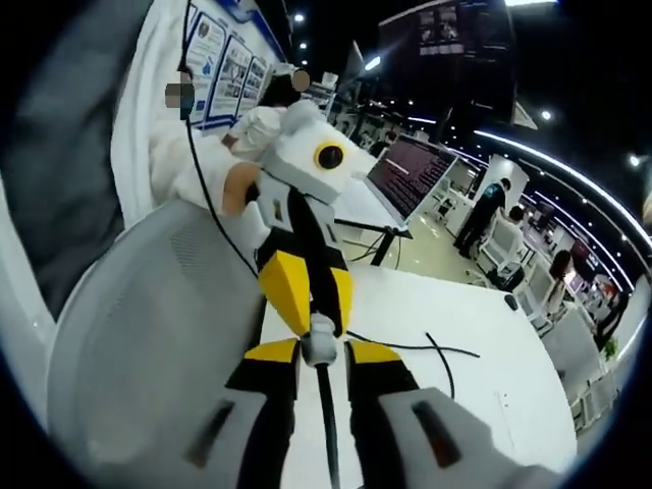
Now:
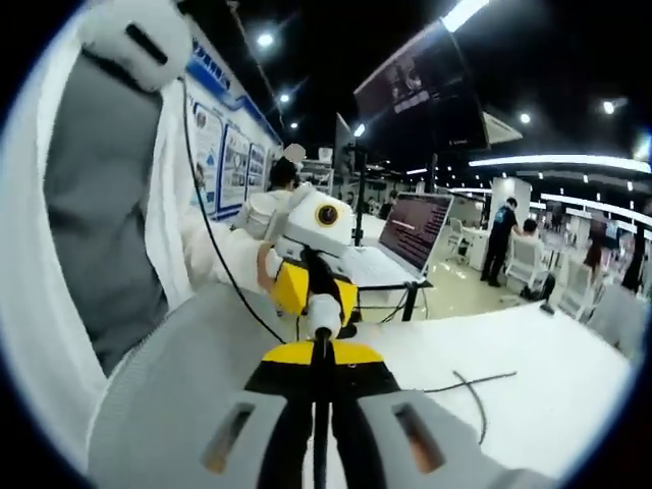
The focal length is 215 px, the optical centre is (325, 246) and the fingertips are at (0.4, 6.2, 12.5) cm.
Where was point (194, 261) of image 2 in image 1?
[155, 173]
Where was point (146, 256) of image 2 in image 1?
[107, 161]
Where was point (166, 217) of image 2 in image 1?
[137, 121]
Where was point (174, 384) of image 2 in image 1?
[132, 318]
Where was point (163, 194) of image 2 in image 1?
[138, 97]
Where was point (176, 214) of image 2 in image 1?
[148, 121]
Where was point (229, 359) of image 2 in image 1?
[199, 290]
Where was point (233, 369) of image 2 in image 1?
[204, 302]
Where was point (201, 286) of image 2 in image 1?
[162, 203]
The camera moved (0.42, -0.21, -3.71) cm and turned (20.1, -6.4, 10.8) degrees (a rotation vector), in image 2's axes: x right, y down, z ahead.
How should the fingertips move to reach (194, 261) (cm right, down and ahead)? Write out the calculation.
In image 1: (155, 173)
Lens distortion: too large to triangulate
Estimated depth ≈ 27.6 cm
Right of the camera ≈ -19.6 cm
Down from the camera ≈ 2.2 cm
Offset = (right, down, depth) − fingertips = (-19.6, 2.2, 27.6) − (0.4, 6.2, 12.5) = (-20.0, -4.0, 15.1) cm
Between the fingers? no
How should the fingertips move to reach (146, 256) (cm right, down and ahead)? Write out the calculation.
In image 1: (107, 161)
Lens distortion: too large to triangulate
Estimated depth ≈ 17.5 cm
Right of the camera ≈ -19.7 cm
Down from the camera ≈ 1.0 cm
Offset = (right, down, depth) − fingertips = (-19.7, 1.0, 17.5) − (0.4, 6.2, 12.5) = (-20.1, -5.2, 5.0) cm
Between the fingers? no
